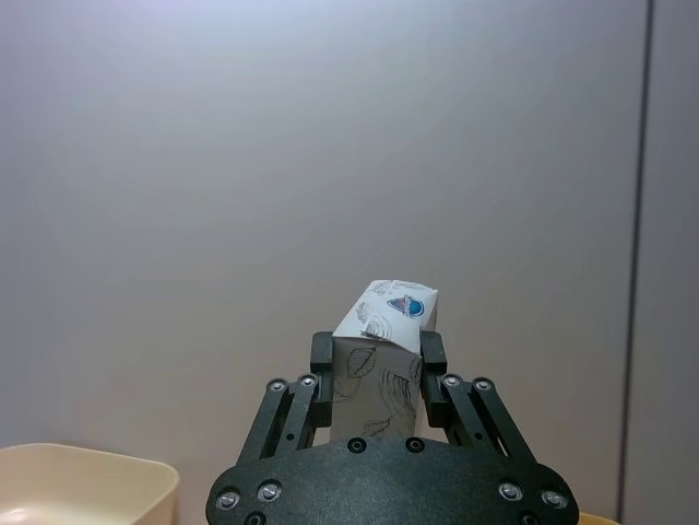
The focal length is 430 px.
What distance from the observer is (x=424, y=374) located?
0.159 meters

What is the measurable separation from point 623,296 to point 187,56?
528mm

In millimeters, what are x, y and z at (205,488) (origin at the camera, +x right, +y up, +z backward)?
(-168, -261, -492)

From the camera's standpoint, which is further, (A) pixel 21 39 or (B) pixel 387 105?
(A) pixel 21 39

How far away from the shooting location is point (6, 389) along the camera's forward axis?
571 mm

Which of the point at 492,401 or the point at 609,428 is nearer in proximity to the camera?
the point at 492,401

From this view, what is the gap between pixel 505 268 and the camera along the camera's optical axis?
1.355 feet

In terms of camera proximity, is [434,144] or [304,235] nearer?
[434,144]

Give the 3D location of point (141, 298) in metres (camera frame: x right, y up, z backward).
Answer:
(-0.253, -0.043, -0.514)

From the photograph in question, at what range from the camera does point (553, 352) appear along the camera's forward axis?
1.318 feet

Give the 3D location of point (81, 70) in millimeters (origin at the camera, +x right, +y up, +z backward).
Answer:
(-339, 240, -533)

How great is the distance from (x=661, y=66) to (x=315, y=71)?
32.8 centimetres

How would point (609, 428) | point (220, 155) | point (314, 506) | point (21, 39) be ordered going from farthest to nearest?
point (21, 39), point (220, 155), point (609, 428), point (314, 506)

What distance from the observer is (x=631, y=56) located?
0.386m

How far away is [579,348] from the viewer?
15.59 inches

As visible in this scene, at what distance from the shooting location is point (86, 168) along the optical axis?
53.3 cm

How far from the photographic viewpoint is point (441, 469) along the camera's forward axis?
0.114 metres

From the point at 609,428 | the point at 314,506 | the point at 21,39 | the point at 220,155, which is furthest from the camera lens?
the point at 21,39

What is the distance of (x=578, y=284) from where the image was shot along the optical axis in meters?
0.397

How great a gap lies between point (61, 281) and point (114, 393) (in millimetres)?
159

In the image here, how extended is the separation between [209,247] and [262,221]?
7.3 centimetres

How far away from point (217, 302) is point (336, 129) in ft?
0.765

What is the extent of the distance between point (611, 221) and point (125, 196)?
53.2 cm
